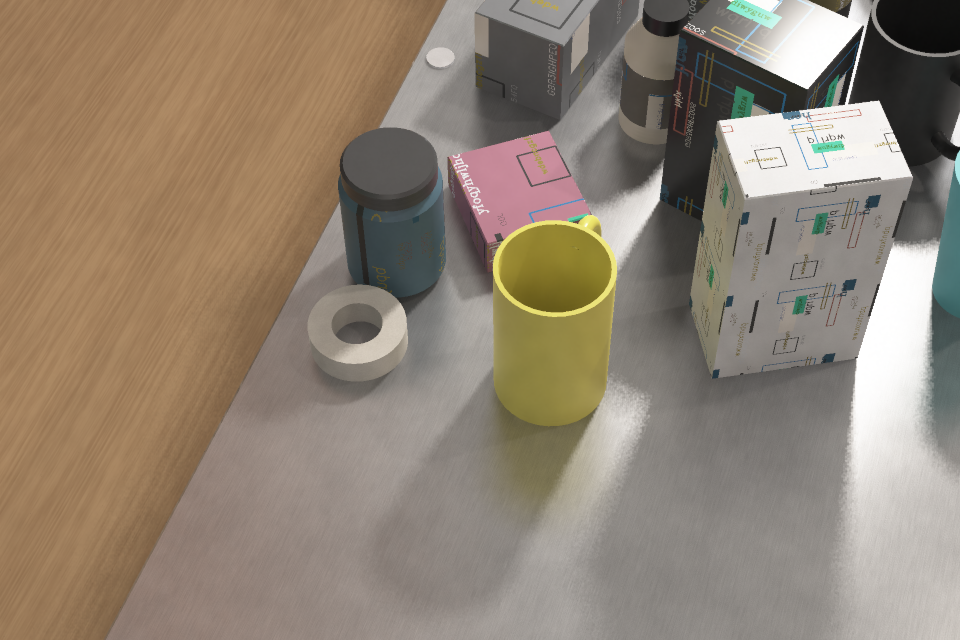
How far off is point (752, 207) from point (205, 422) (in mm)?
1138

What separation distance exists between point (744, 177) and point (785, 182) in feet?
0.072

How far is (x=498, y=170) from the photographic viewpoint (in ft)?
3.436

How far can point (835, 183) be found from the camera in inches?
33.54

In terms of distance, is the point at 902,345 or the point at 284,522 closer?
the point at 284,522

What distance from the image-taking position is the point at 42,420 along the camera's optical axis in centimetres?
187.6

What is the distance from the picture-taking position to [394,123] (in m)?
1.116

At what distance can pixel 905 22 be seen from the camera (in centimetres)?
107.5

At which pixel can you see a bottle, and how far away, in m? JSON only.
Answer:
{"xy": [651, 70], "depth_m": 1.047}

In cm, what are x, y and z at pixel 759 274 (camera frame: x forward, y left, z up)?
(90.2, -15.9, 2.6)

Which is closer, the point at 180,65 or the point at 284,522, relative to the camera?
the point at 284,522

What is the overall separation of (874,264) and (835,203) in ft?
0.224

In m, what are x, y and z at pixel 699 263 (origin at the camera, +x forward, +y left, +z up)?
(0.971, -0.135, 0.035)

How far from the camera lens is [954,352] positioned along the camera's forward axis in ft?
3.251

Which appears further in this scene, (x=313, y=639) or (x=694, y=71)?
(x=694, y=71)

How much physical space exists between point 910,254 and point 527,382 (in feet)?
0.946

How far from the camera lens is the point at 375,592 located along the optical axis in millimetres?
895

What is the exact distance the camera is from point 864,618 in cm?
88.2
